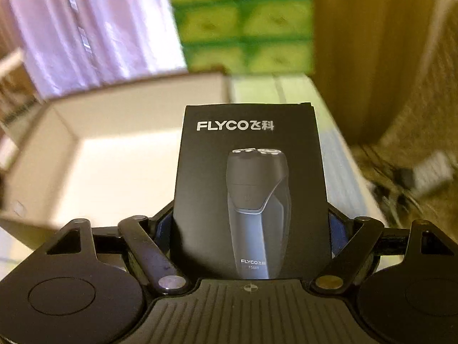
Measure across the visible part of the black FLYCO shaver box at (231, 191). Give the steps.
Physical span ≈ 6.9 cm
Endpoints: (175, 191), (325, 191)
Span in pixels = 325 - 175 = 150 px
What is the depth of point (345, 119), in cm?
83.8
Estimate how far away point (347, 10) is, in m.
0.564
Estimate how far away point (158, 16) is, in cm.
125.2
